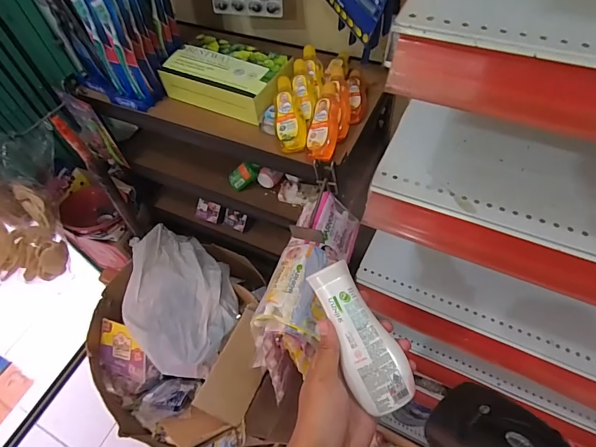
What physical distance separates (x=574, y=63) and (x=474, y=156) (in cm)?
20.2

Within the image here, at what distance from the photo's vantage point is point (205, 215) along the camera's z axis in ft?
3.323

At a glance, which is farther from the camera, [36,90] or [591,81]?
[36,90]

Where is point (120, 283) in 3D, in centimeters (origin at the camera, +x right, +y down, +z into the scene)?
(-50.5, 16.9, 108.0)

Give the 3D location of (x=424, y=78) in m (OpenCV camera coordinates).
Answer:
(0.093, -0.107, 0.279)

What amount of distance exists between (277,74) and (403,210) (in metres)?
0.387

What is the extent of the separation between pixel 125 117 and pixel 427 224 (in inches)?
28.75

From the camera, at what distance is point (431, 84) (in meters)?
0.279

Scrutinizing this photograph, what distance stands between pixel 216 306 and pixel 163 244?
23.9 centimetres

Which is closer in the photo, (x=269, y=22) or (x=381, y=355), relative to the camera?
(x=381, y=355)

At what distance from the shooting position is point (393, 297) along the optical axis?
0.610 m

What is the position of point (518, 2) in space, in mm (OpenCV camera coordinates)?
(161, -161, 277)

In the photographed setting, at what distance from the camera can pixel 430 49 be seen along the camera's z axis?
268 millimetres

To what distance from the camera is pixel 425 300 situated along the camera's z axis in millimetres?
596

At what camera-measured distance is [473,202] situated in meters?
0.398

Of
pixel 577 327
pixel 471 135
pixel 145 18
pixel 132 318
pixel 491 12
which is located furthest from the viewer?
pixel 132 318

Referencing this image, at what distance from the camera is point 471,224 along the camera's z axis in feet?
1.286

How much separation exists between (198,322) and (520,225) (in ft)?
2.427

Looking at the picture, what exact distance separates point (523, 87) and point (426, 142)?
191mm

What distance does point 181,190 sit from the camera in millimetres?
985

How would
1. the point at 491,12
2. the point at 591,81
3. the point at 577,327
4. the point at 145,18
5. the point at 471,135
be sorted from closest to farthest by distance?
the point at 591,81 → the point at 491,12 → the point at 471,135 → the point at 577,327 → the point at 145,18

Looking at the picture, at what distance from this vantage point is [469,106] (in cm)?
27.8

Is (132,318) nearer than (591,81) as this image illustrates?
No
